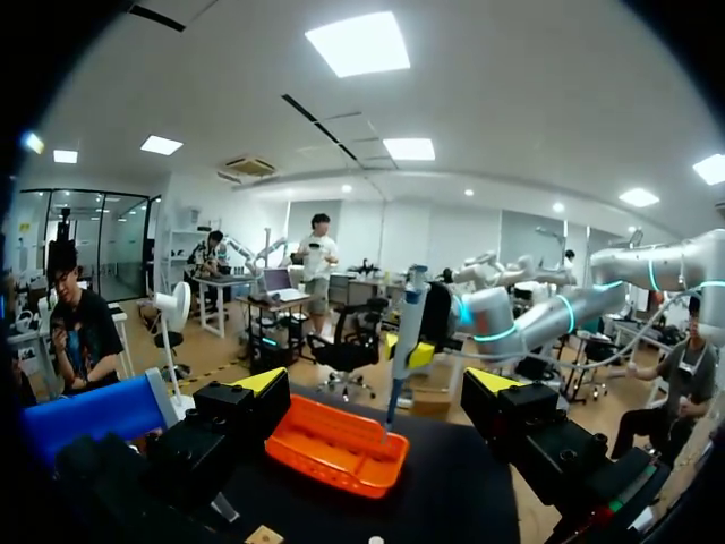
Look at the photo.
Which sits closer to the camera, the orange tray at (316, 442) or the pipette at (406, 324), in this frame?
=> The pipette
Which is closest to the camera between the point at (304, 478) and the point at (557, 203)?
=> The point at (304, 478)
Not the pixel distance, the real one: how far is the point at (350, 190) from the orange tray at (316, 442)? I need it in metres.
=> Roughly 4.76 m
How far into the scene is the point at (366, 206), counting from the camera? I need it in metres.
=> Roughly 5.30 m
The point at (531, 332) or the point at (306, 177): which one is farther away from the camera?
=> The point at (306, 177)
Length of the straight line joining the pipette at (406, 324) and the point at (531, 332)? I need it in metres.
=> Roughly 0.36 m
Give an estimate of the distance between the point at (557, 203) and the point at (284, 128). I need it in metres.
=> Roughly 4.41 m
